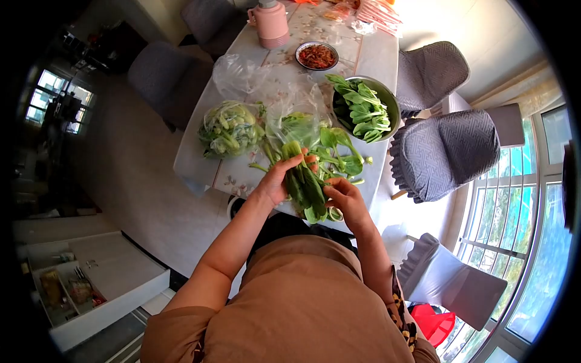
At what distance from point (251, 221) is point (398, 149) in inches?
40.49

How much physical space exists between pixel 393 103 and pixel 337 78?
22.7cm

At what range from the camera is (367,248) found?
14.15 inches

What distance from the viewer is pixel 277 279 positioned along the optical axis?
0.897ft

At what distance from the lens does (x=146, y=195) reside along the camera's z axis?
1.261m

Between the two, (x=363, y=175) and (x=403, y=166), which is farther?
(x=403, y=166)

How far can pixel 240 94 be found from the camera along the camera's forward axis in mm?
639

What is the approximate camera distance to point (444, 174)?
0.877m

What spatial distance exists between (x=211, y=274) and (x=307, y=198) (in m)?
0.271

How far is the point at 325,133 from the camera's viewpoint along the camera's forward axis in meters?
0.609

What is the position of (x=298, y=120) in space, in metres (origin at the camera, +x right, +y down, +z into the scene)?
(0.022, -0.225, 0.608)

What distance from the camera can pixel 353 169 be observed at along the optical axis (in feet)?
2.010

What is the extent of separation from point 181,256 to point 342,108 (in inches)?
64.45

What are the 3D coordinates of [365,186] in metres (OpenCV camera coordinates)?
(0.254, 0.001, 0.614)

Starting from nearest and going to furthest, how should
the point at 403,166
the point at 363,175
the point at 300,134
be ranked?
1. the point at 300,134
2. the point at 363,175
3. the point at 403,166

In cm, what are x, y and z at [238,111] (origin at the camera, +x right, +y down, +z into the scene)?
(-17.2, -23.7, 54.0)

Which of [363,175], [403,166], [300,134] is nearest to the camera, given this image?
[300,134]

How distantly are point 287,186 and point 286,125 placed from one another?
209 millimetres

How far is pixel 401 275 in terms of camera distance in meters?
1.085

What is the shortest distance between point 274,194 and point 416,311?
1.273m

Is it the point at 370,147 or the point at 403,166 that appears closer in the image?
the point at 370,147

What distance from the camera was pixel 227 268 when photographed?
1.124 ft
